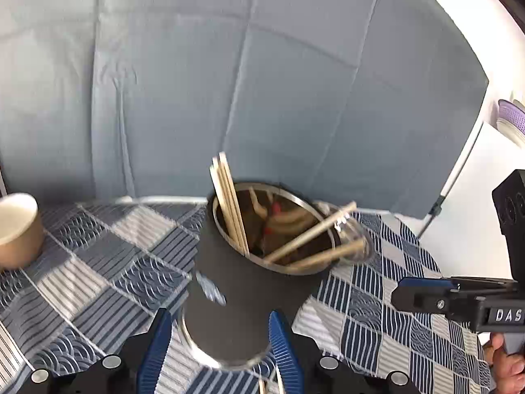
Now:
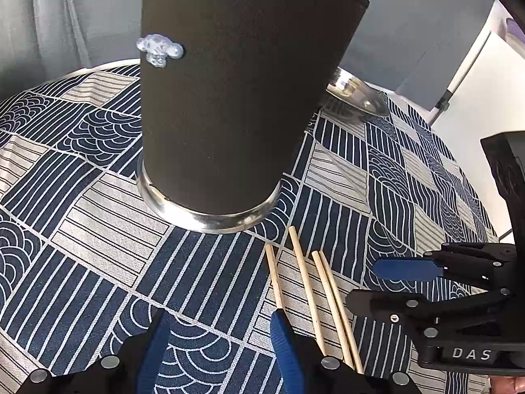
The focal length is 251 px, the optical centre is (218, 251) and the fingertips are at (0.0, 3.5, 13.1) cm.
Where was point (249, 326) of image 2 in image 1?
out of view
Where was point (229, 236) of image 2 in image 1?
[236, 372]
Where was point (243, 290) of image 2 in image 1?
out of view
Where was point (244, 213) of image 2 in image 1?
[248, 358]
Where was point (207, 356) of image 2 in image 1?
out of view
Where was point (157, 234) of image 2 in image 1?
[191, 369]
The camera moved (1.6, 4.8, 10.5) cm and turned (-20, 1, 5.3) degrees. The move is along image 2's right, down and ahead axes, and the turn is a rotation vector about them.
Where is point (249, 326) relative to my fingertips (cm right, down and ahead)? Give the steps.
Same point in image 1: out of view, so can't triangulate
Depth ≈ 14.9 cm
Right of the camera ≈ 1.9 cm
Down from the camera ≈ 4.6 cm
From the fingertips = (right, down, depth) − fingertips = (1.9, 4.6, 14.9) − (0.0, 3.5, 13.1) = (1.9, 1.1, 1.8) cm
Between the fingers? maybe
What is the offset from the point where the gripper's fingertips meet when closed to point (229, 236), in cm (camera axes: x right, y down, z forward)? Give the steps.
Same point in image 1: (236, 372)
Lens distortion: too large to triangulate
Depth ≈ 17.5 cm
Right of the camera = (x − centre x) × depth ÷ focal length = (229 − 218) × 17.5 ÷ 251 = 0.8 cm
Down from the camera = (y − centre y) × depth ÷ focal length = (236 − 251) × 17.5 ÷ 251 = -1.0 cm
From the fingertips = (right, down, depth) − fingertips = (0.8, -1.0, 17.5) − (0.0, 3.5, 13.1) = (0.8, -4.5, 4.4) cm
Between the fingers? no
